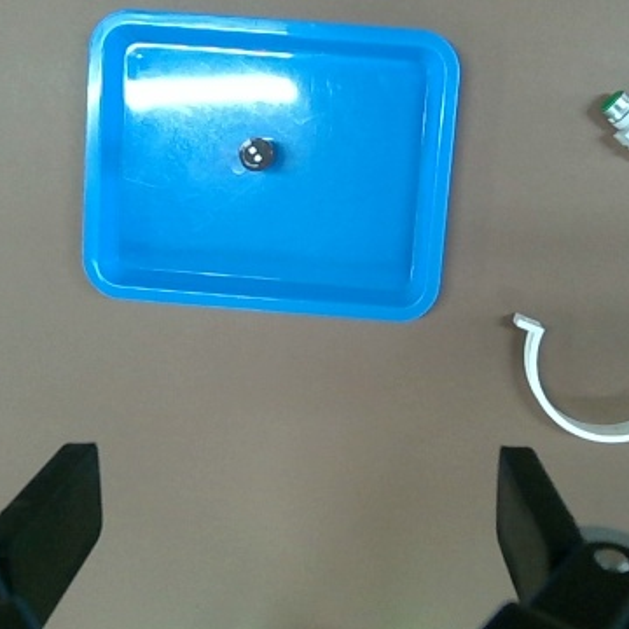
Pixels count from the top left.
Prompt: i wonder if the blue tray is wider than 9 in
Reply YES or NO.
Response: YES

